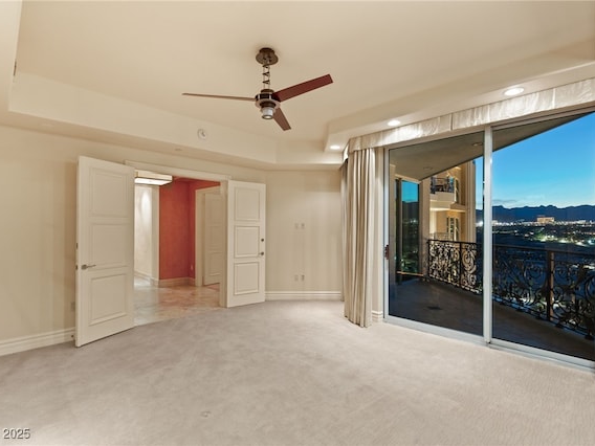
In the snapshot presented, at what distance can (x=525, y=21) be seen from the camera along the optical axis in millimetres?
2157

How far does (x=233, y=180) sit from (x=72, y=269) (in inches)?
100

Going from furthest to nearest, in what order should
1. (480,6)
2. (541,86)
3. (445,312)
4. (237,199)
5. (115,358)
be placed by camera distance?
1. (237,199)
2. (445,312)
3. (115,358)
4. (541,86)
5. (480,6)

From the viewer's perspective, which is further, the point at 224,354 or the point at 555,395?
the point at 224,354

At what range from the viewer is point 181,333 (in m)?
3.88

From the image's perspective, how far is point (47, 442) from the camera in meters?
1.92

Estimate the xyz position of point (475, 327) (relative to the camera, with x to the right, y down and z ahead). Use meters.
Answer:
(2.21, 1.30, 3.77)

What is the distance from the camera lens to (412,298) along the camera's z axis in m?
4.54

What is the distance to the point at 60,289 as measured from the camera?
370 centimetres

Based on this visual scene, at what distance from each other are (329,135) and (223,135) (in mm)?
1578

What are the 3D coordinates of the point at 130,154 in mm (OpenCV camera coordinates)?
(-2272, -933, 4249)

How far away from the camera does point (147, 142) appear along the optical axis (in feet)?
13.3

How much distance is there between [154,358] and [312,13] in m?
3.38

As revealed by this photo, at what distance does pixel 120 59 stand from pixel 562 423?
14.6 feet

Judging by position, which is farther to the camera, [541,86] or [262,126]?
[262,126]

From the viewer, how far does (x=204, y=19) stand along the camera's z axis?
2231mm

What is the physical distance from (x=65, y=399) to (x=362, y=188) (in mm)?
3704

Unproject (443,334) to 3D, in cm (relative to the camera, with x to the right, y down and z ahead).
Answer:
(176, 135, 366)

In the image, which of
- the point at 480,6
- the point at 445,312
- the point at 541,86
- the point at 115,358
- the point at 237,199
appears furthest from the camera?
the point at 237,199

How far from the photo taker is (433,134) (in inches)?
137

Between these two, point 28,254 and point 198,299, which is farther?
point 198,299

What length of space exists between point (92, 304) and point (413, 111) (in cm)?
424

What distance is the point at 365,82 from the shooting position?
3133mm
